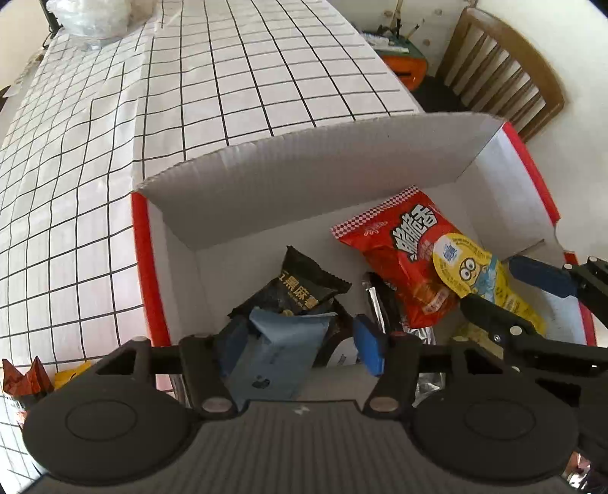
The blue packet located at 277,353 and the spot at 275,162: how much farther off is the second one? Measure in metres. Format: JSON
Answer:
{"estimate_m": 0.023}
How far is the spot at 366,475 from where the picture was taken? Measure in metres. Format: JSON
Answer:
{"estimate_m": 0.039}
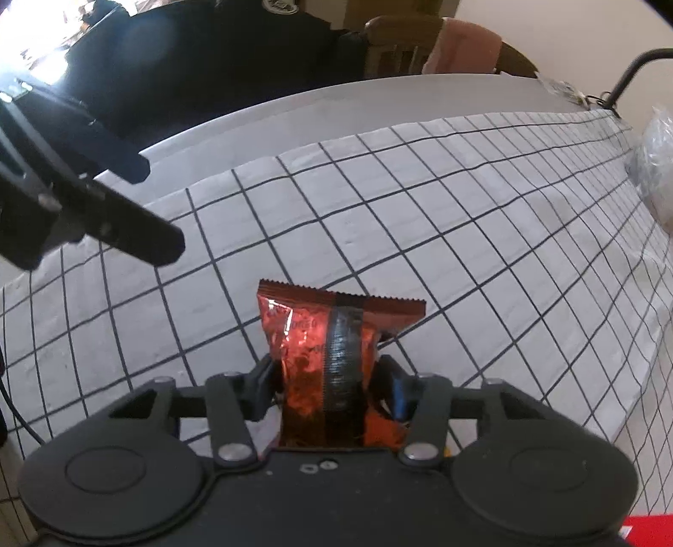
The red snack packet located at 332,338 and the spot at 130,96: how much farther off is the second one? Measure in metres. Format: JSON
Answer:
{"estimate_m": 0.282}
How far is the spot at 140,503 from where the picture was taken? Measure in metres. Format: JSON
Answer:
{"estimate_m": 0.034}
